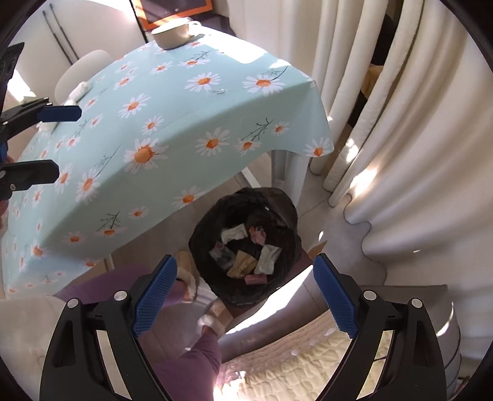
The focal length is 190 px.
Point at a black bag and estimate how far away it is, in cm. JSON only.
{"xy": [213, 219], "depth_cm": 48.0}
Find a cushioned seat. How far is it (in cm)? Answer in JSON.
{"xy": [293, 364], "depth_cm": 38.8}
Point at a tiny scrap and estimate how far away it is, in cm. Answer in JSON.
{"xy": [218, 91], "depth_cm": 24.4}
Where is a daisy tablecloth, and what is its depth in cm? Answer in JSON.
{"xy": [185, 130], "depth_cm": 22.3}
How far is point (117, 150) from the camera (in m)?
0.225
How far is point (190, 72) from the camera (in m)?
0.278
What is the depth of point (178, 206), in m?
0.358
